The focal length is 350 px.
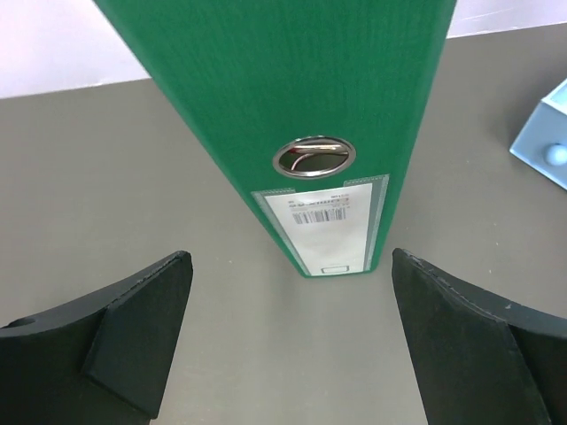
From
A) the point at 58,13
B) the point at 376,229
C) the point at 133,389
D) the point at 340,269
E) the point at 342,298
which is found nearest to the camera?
the point at 133,389

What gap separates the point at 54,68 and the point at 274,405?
495 millimetres

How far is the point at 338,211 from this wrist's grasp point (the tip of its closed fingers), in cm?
3.8

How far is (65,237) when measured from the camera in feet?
1.32

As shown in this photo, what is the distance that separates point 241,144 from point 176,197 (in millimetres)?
305

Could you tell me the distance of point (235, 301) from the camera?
342 millimetres

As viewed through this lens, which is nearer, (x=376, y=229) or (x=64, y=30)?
(x=376, y=229)

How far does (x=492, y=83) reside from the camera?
377mm

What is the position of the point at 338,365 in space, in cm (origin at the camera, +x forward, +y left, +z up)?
(30.5, -4.5, -13.5)

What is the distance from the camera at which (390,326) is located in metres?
0.31

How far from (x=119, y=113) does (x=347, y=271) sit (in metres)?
0.36

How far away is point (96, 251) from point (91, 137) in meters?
0.16

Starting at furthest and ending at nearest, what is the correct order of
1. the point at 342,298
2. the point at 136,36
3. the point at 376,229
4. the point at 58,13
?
the point at 58,13
the point at 342,298
the point at 376,229
the point at 136,36

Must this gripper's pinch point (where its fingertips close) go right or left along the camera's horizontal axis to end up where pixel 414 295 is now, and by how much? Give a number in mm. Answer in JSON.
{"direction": "right", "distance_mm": 43}

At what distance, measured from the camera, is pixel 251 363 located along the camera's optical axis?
0.32 metres

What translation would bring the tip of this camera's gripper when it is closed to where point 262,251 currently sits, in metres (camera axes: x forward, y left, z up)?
(0.206, 0.027, -0.021)

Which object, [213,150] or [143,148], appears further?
[143,148]

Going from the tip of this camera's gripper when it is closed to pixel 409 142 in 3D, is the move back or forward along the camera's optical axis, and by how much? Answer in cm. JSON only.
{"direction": "back", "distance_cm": 2.9}

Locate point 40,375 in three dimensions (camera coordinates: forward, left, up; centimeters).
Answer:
(6.2, 4.5, -3.0)

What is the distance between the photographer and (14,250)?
1.341ft

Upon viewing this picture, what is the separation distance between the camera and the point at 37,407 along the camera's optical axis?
6.5 centimetres

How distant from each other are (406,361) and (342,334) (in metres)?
0.06

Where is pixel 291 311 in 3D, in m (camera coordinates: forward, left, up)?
(0.329, -0.003, -0.093)

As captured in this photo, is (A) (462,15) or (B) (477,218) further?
(A) (462,15)

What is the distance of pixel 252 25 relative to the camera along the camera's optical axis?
0.07 m

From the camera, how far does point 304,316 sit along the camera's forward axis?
12.81 inches
